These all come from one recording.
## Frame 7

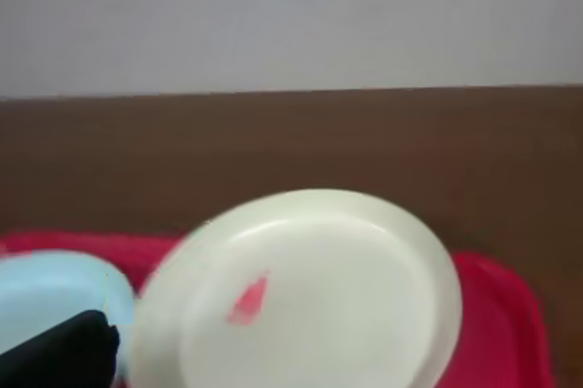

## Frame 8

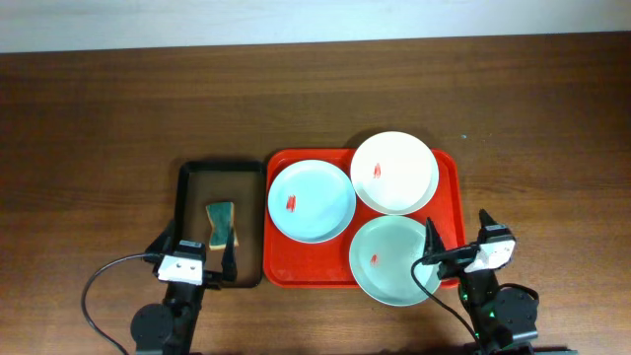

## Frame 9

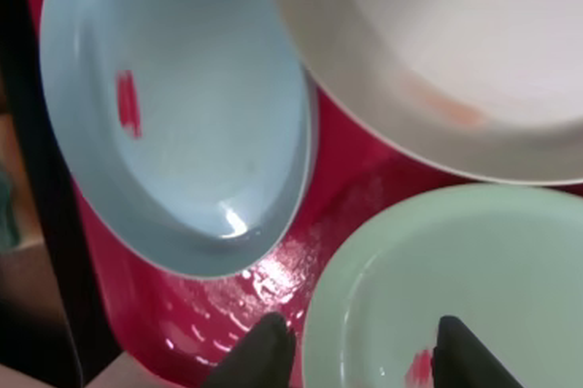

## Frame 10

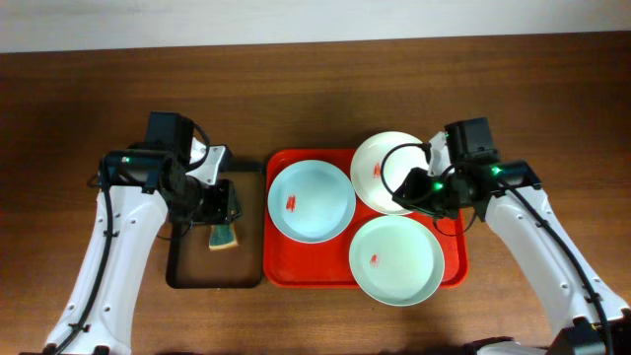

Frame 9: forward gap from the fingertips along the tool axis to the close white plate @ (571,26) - 3.9 inches
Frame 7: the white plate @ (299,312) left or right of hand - left
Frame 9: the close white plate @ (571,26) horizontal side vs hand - right
